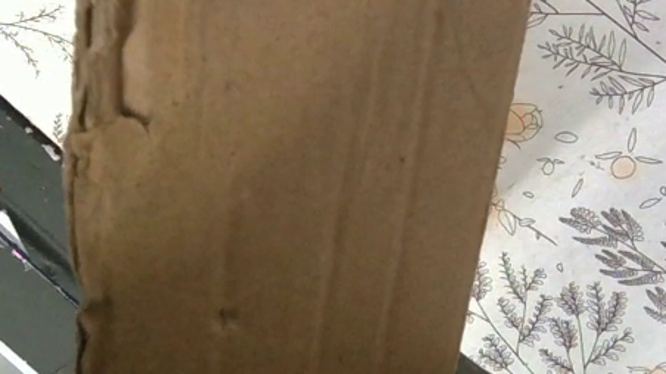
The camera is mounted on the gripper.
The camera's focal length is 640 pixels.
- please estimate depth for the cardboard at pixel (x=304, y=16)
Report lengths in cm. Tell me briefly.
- Approximately 7.1 cm.
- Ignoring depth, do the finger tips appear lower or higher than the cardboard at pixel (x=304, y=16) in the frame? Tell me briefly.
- In the frame, the finger tips appear lower than the cardboard at pixel (x=304, y=16).
